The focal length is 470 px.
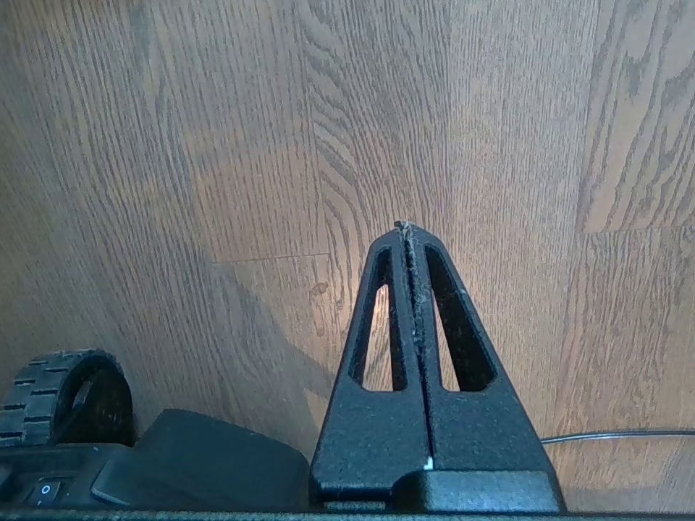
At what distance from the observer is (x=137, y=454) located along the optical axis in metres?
0.376

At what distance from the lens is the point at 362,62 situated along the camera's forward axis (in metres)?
0.404

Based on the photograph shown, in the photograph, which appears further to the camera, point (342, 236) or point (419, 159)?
point (342, 236)

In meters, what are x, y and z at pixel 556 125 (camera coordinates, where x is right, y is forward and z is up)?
(0.189, 0.414, 0.122)

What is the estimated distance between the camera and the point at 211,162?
447 millimetres

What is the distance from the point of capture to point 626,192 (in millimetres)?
434

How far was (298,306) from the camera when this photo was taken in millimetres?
504

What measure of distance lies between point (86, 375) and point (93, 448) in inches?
5.24

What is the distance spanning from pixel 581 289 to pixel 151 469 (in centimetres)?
43.4

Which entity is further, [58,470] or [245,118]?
[245,118]

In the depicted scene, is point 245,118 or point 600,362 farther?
point 600,362

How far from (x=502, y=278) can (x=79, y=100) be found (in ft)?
1.431

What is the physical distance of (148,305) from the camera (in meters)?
0.514

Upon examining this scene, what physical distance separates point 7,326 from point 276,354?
301mm

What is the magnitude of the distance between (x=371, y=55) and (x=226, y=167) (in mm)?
168

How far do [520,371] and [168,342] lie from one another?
40.0 cm

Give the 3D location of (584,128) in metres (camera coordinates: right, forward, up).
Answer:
(0.216, 0.414, 0.120)

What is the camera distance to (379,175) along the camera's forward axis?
1.450 feet

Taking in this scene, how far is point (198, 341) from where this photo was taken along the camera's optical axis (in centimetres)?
52.9

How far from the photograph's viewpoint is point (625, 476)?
0.578m

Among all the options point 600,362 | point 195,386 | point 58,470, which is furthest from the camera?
point 195,386

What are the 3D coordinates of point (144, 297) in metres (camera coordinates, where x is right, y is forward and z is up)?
(-0.218, 0.510, -0.040)

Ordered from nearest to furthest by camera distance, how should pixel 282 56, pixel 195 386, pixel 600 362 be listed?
1. pixel 282 56
2. pixel 600 362
3. pixel 195 386
